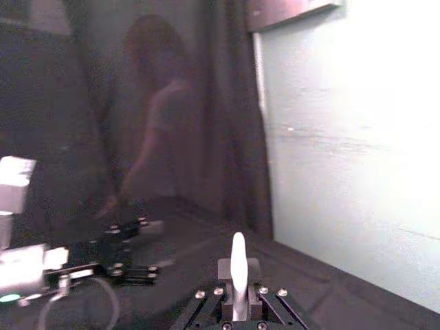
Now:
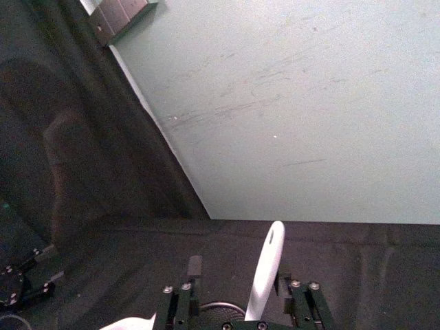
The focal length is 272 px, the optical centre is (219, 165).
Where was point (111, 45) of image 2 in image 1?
[256, 33]
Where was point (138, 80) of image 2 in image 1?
[267, 77]
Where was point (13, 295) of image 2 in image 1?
[118, 265]
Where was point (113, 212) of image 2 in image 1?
[186, 197]
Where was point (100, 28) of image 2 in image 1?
[256, 12]
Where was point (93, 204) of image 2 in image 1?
[172, 181]
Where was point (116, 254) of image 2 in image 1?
[198, 251]
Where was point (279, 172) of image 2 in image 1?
[389, 233]
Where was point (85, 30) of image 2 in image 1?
[240, 10]
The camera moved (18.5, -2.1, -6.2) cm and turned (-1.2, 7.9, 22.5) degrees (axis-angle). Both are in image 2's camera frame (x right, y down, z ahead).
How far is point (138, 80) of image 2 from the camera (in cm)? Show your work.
In image 1: (267, 77)
Lens distortion: small
Without the rotation = (267, 77) rotated by (1.2, -7.9, -22.5) degrees = (192, 67)
Parallax in x = 192 - 138 = 54 px
Pixels from centre = 192 - 219 = -27 px
Depth = (focal length * move right - pixels from centre * move ahead) / parallax = (272 * 18.5 - (-27) * (-6.2)) / 54 = (5032 - 167.4) / 54 = 4864.6 / 54 = 90.1 cm
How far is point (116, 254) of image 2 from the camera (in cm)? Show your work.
In image 1: (198, 251)
Lens distortion: small
Without the rotation = (198, 251) rotated by (1.2, -7.9, -22.5) degrees = (195, 255)
Parallax in x = 195 - 116 = 79 px
Pixels from centre = 195 - 219 = -24 px
Depth = (focal length * move right - pixels from centre * move ahead) / parallax = (272 * 18.5 - (-24) * (-6.2)) / 79 = (5032 - 148.8) / 79 = 4883.2 / 79 = 61.8 cm
